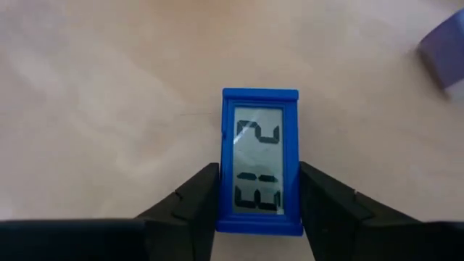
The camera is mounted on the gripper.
Q1. I'm about to grab the small blue digital timer. How wide is it?
A1. It's about 1.3 in across.

Q2. What would a ruler say the small blue digital timer is, lengthwise?
A2. Maybe 2.3 in.

Q3. Need depth of the small blue digital timer from the camera.
A3. Roughly 3.8 in.

